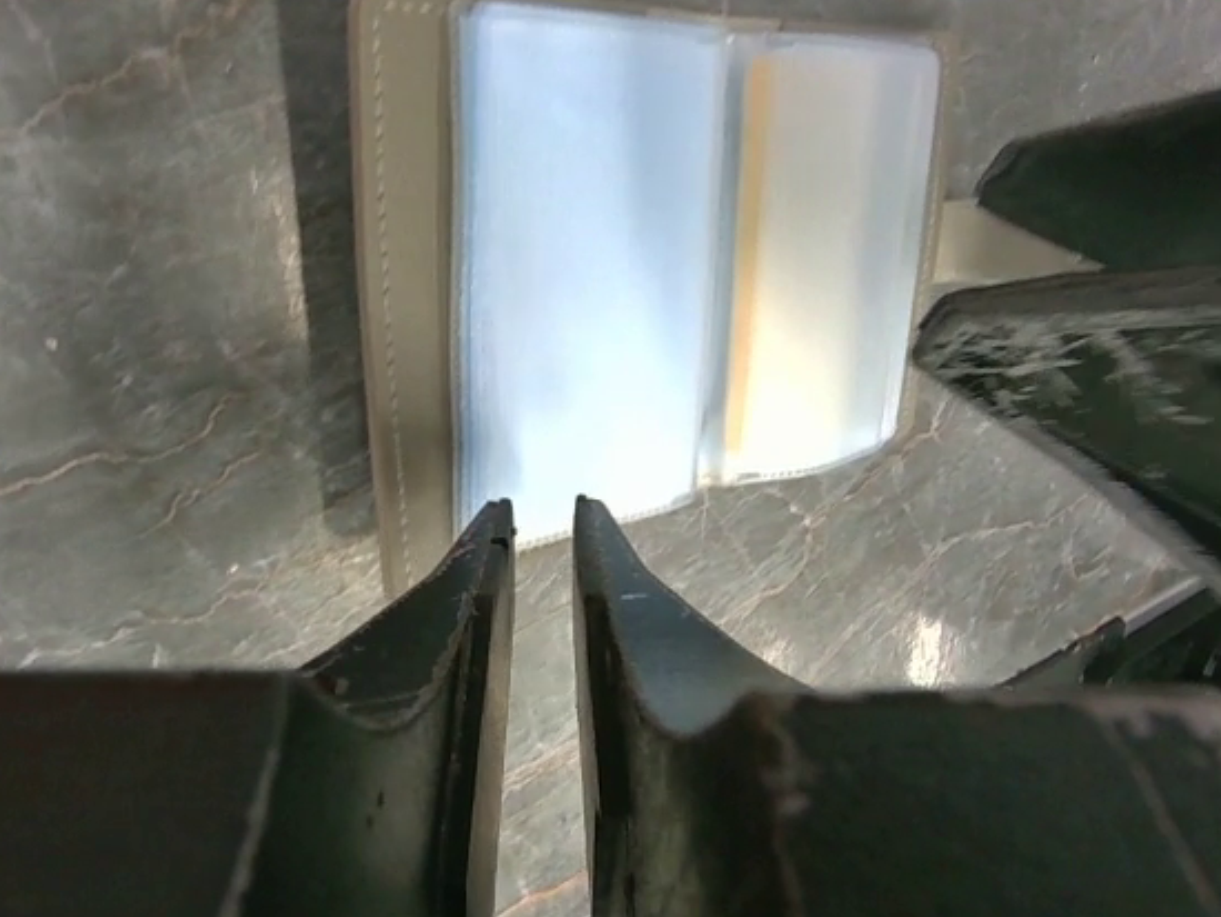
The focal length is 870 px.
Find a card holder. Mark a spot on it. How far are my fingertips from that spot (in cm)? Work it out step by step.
Where the fingertips would meet: at (541, 528), depth ≈ 14.9 cm
Card holder: at (644, 223), depth ≈ 17.0 cm
Forward = object depth - fingertip depth = 17.0 - 14.9 = 2.1 cm
Right of the fingertips ≈ 2.0 cm
Down from the fingertips ≈ -5.7 cm
Total distance = √(forward² + right² + down²) = √(2.1² + 2.0² + (-5.7)²) = 6.4 cm
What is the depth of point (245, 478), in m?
0.153
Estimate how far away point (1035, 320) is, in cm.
11.7
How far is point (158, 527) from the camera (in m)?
0.148
